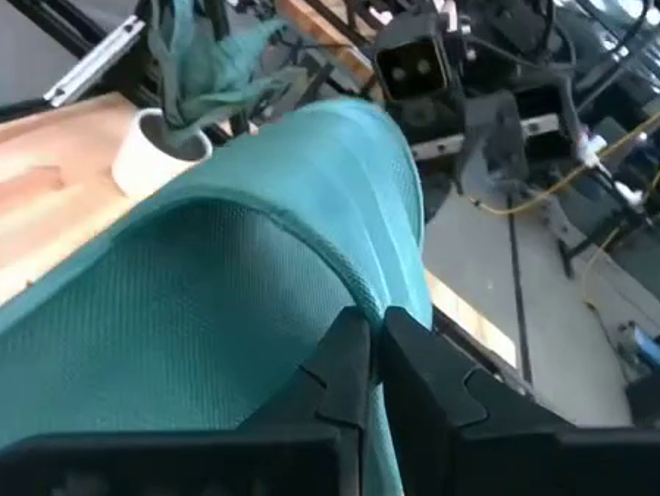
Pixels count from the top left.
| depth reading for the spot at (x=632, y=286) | 4.2 meters |
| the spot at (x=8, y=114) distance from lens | 0.5 meters |
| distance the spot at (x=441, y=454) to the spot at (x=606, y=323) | 4.5 meters |
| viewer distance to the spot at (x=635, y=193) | 4.0 meters |
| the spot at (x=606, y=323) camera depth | 3.9 meters |
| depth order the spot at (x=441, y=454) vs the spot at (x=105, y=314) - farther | the spot at (x=105, y=314) |
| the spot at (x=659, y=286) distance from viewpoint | 4.1 meters |
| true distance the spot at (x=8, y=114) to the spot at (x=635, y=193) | 4.6 meters |
